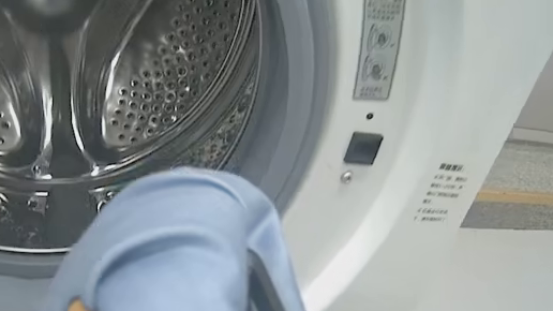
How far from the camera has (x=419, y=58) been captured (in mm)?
330

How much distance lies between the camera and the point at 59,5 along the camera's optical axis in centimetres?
59.0

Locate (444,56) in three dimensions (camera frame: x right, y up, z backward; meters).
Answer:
(0.100, 0.058, -0.326)

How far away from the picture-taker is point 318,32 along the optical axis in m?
0.30

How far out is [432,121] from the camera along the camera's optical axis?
34.9 cm

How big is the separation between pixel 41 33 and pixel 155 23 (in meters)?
0.13

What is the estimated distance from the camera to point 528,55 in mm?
343

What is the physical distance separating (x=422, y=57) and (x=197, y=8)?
0.36m

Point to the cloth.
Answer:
(176, 283)

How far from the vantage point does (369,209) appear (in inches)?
15.14

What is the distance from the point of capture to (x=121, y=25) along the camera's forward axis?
2.019 feet

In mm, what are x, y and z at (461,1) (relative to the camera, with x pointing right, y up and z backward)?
(102, 84, -306)

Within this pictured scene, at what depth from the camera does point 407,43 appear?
12.84 inches

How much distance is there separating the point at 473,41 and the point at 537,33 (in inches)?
1.82

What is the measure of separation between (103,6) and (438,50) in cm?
41.6
